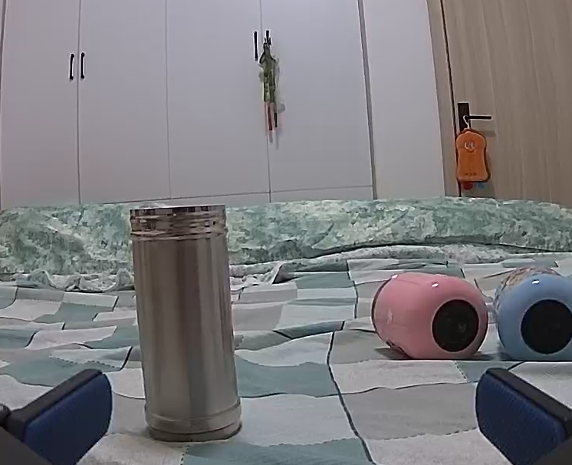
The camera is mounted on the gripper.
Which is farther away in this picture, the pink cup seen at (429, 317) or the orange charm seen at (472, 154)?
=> the orange charm
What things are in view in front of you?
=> Metal cylinder, pink container, blue container, bed, wardrobe, door, hanging ornaments, gripper fingers
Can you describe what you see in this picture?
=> I see a bed with a checked cover, on which a metal cylinder stands upright and a pink and a blue rounded container lie on their sides, with a white wardrobe and a wooden door behind.
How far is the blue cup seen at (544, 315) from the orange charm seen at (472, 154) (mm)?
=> 2027 mm
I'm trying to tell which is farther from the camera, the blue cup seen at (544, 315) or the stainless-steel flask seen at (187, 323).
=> the blue cup
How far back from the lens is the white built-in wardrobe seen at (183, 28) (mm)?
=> 2453 mm
